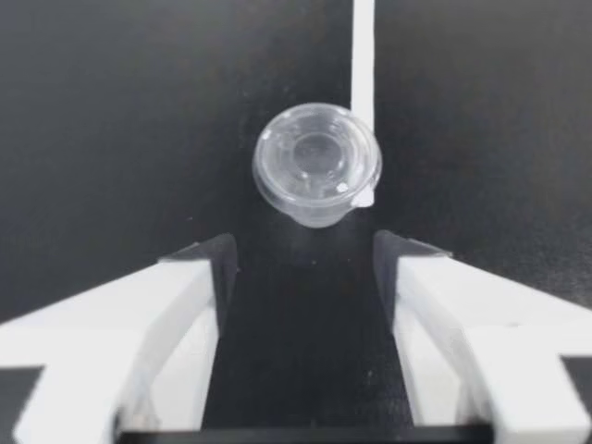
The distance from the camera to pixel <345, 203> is 8.2 inches.
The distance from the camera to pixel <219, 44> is 10.9 inches.
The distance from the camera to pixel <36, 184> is 9.6 inches.
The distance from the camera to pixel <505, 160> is 9.6 inches.
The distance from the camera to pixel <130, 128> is 10.1 inches.
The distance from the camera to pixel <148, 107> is 10.3 inches.
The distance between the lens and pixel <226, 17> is 11.2 inches.
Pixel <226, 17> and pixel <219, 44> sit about 0.7 inches from each other.
